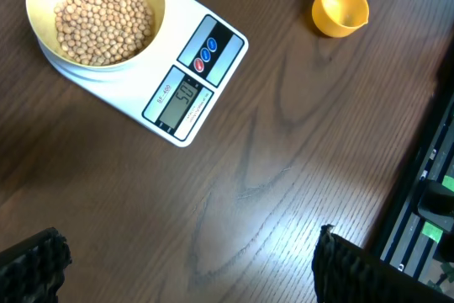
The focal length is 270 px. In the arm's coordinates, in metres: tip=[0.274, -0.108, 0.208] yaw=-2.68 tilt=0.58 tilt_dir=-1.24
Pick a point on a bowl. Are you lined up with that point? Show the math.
Bowl: pixel (40, 13)
Where the gripper would land: (174, 204)
Gap right in the picture: about -0.123 m
Gap up in the picture: about 0.170 m
Picture right, in the arm's axes = (cos(yaw), sin(yaw)) = (cos(-2.68), sin(-2.68)) = (-0.895, -0.445)
Picture up, in the arm's axes = (-sin(yaw), cos(yaw)) = (0.445, -0.895)
Move = gap right * picture right + gap up * picture up = -0.123 * (-0.895, -0.445) + 0.170 * (0.445, -0.895) = (0.186, -0.097) m
Goal = tip + move = (0.274, -0.108) + (0.186, -0.097) = (0.460, -0.205) m
Distance to move = sqrt(0.186^2 + (-0.097)^2) = 0.210 m
Lined up (within 0.02 m)? 0.210 >= 0.02, so no
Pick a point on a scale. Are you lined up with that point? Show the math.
Scale: pixel (163, 89)
Where the gripper would land: (174, 204)
Gap right in the picture: about -0.015 m
Gap up in the picture: about 0.125 m
Picture right, in the arm's axes = (cos(yaw), sin(yaw)) = (cos(-2.68), sin(-2.68)) = (-0.895, -0.445)
Picture up, in the arm's axes = (-sin(yaw), cos(yaw)) = (0.445, -0.895)
Move = gap right * picture right + gap up * picture up = -0.015 * (-0.895, -0.445) + 0.125 * (0.445, -0.895) = (0.069, -0.105) m
Goal = tip + move = (0.274, -0.108) + (0.069, -0.105) = (0.343, -0.213) m
Distance to move = sqrt(0.069^2 + (-0.105)^2) = 0.126 m
Lined up (within 0.02 m)? 0.126 >= 0.02, so no
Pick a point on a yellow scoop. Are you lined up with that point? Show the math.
Yellow scoop: pixel (339, 15)
Where the gripper would land: (174, 204)
Gap right in the picture: about 0.200 m
Gap up in the picture: about 0.233 m
Picture right, in the arm's axes = (cos(yaw), sin(yaw)) = (cos(-2.68), sin(-2.68)) = (-0.895, -0.445)
Picture up, in the arm's axes = (-sin(yaw), cos(yaw)) = (0.445, -0.895)
Move = gap right * picture right + gap up * picture up = 0.200 * (-0.895, -0.445) + 0.233 * (0.445, -0.895) = (-0.075, -0.298) m
Goal = tip + move = (0.274, -0.108) + (-0.075, -0.298) = (0.199, -0.406) m
Distance to move = sqrt((-0.075)^2 + (-0.298)^2) = 0.307 m
Lined up (within 0.02 m)? 0.307 >= 0.02, so no
